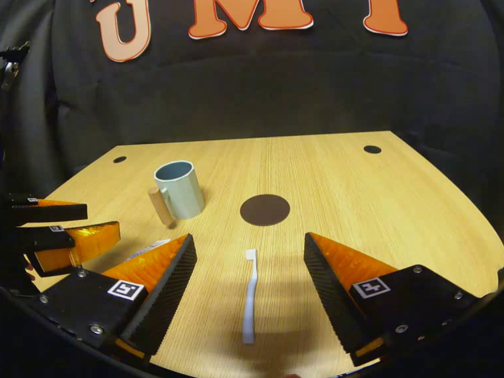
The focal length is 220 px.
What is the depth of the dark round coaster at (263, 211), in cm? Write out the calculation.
Physical size: about 8.4 cm
Opposite edges: (240, 210), (289, 210)
Apparent size = 289 - 240 = 49 px
Depth = focal length * physical size / apparent size = 220 * 8.4 / 49 = 37.7 cm
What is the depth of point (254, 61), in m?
0.552
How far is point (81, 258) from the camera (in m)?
0.183
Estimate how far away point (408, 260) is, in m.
0.205
